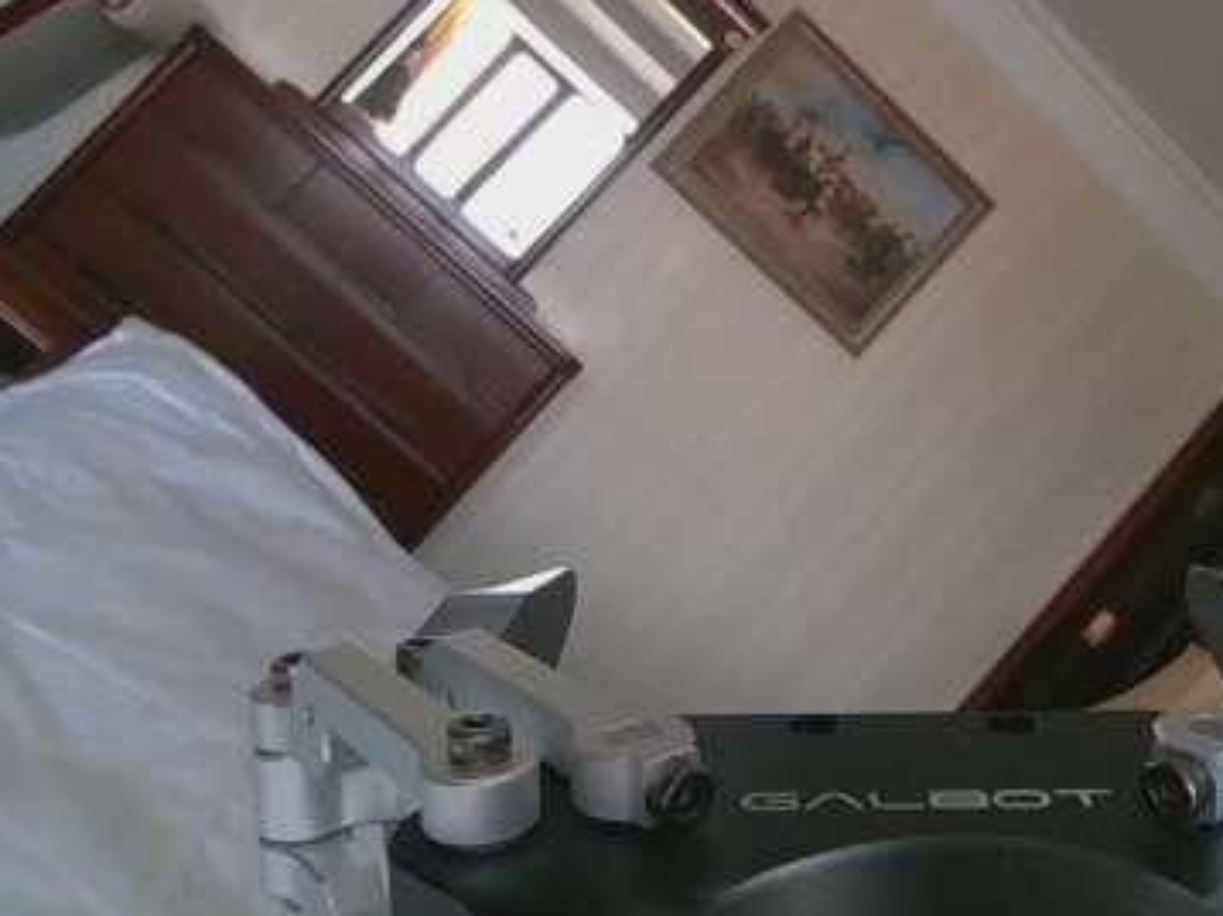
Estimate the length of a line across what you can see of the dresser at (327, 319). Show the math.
Physical span ~ 113.7 cm
Edge pixels: (107, 120), (487, 464)
Span in pixels = sqrt((487 - 107)**2 + (464 - 120)**2) = 513 px
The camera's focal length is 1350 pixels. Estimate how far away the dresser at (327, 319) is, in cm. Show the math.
Depth = focal length * physical span / span in pixels = 1350 * 113.7 / 513 = 299.2 cm
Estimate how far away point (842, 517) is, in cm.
386.7
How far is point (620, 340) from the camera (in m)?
3.696
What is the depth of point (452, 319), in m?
3.153
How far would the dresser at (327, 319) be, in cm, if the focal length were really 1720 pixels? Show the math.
Depth = focal length * physical span / span in pixels = 1720 * 113.7 / 513 = 381.2 cm
